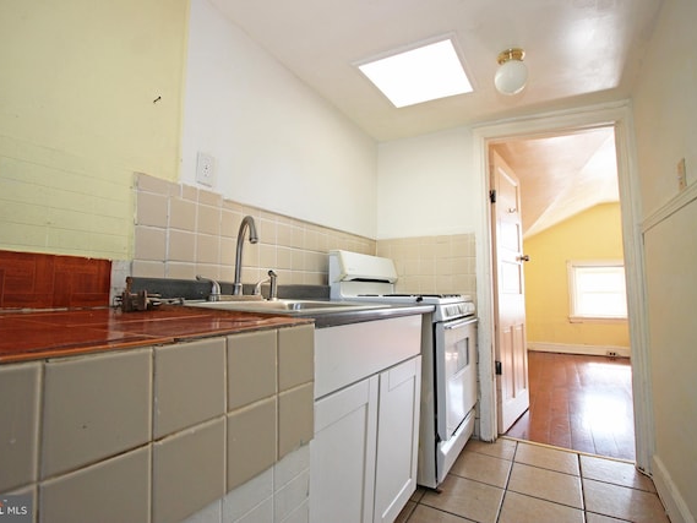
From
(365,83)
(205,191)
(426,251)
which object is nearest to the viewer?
(205,191)

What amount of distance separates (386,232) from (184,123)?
67.3 inches

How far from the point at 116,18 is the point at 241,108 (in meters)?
0.52

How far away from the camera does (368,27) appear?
5.16 feet

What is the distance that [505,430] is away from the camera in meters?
2.41

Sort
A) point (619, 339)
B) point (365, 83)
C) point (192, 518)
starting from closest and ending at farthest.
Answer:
point (192, 518) → point (365, 83) → point (619, 339)

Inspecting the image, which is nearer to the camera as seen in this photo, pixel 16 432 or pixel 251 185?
pixel 16 432

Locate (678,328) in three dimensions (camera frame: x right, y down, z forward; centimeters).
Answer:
(131, 27, 144)

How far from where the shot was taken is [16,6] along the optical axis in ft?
2.99

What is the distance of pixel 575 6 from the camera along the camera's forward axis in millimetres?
1452

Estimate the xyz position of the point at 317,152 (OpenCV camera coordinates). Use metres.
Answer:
(-0.18, -0.64, 2.08)

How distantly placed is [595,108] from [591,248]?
14.6ft

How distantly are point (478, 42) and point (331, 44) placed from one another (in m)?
0.69

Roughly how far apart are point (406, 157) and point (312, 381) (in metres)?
2.35

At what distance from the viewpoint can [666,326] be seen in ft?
5.21

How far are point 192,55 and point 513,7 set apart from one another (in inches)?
51.4

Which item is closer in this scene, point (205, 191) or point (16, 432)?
point (16, 432)

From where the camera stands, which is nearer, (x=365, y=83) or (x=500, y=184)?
(x=365, y=83)

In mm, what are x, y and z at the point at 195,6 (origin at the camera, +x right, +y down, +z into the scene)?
(-601, -998, 1368)

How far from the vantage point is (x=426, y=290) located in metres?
2.55

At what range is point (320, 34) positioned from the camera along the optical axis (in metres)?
1.62

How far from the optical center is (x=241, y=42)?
1.58 meters

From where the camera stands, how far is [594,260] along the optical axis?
582 centimetres
